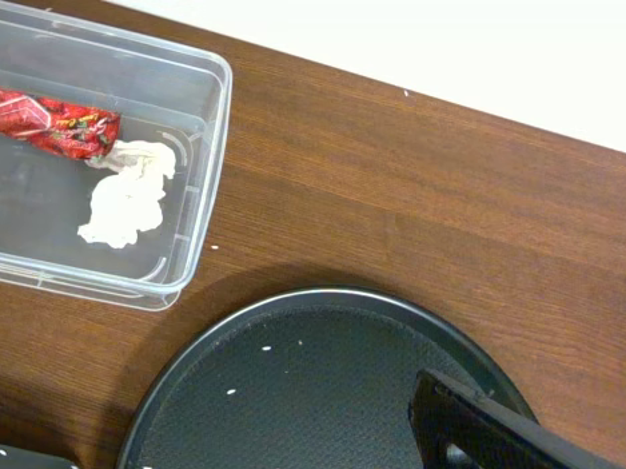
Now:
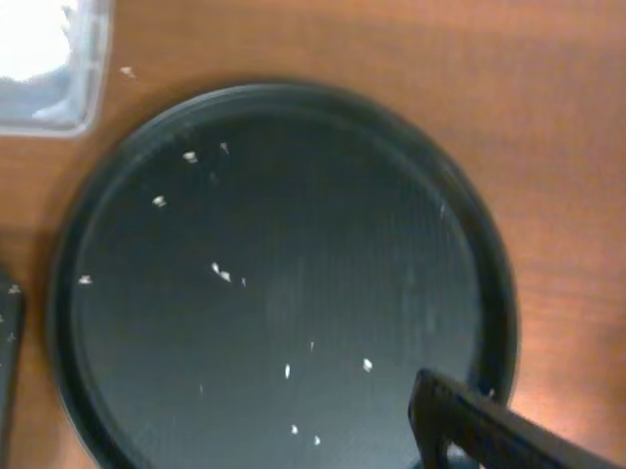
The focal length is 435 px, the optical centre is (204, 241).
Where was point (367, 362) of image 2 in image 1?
out of view
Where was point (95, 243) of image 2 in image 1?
[163, 428]
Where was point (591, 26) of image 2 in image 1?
out of view
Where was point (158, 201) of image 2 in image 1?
[231, 392]
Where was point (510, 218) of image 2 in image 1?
hidden
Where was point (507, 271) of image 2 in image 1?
out of view
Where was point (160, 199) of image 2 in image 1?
[234, 392]
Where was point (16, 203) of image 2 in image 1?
[91, 371]
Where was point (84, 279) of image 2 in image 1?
[147, 467]
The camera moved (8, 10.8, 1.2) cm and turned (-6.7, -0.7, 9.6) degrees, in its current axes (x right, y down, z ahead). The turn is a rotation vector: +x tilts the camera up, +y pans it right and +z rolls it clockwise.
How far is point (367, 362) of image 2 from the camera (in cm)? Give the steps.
Same point in image 1: out of view, so can't triangulate
Estimated depth: about 34.0 cm
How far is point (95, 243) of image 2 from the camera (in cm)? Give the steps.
Same point in image 1: (163, 428)
Lens distortion: small
Corrected for the turn = (163, 428) rotated by (6.7, 0.7, -9.6) degrees = (196, 374)
Parallax in y = 374 - 243 = 131 px
Pixels from centre = 374 - 241 = 133 px
Depth = (focal length * move down - pixels from centre * move ahead) / parallax = (435 * 10.8 - 133 * 1.2) / 131 = (4698 - 159.6) / 131 = 4538.4 / 131 = 34.6 cm
